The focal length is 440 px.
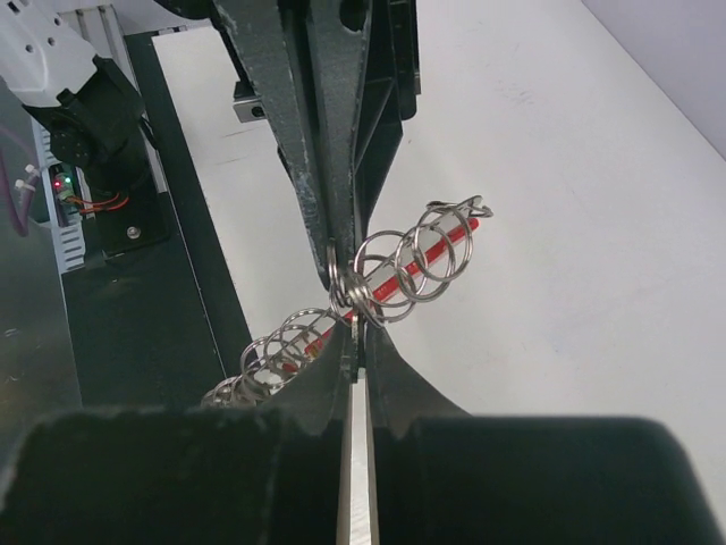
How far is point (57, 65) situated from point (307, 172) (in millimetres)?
348

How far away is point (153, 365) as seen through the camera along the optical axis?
17.00 inches

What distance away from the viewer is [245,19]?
0.431 feet

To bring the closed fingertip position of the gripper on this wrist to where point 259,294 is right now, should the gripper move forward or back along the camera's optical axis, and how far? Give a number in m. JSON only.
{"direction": "forward", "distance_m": 0.330}

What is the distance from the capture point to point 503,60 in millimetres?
682

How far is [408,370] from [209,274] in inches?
16.77

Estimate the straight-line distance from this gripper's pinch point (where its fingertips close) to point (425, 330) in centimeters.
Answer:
34.0

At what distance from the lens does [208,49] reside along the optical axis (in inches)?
24.79

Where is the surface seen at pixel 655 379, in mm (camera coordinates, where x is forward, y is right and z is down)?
(484, 321, 112)

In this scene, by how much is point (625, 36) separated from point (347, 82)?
2.601 feet

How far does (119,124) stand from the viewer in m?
0.415

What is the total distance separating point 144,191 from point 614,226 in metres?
0.578

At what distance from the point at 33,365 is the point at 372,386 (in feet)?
1.522

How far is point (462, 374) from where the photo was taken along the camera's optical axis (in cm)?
46.4

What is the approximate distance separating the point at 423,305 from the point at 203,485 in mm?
469

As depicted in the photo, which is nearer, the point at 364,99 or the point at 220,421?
the point at 220,421

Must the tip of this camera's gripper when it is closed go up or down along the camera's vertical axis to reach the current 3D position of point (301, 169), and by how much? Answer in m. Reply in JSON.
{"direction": "up", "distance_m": 0.053}

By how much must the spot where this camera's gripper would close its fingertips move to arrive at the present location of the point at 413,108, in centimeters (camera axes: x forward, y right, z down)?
(4.4, 2.3, -9.2)

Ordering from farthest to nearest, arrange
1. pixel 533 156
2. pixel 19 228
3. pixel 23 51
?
pixel 533 156, pixel 19 228, pixel 23 51

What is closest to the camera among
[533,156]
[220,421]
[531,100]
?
[220,421]

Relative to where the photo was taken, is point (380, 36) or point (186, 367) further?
point (186, 367)

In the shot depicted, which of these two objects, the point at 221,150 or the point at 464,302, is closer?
the point at 464,302

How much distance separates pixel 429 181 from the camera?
0.566 m

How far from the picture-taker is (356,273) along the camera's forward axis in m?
0.150

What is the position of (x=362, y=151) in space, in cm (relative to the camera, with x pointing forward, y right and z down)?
(15.6, -0.1, -4.5)

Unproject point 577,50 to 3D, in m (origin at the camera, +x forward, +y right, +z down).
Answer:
(0.710, 0.346, -0.369)

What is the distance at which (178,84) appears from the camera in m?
0.596
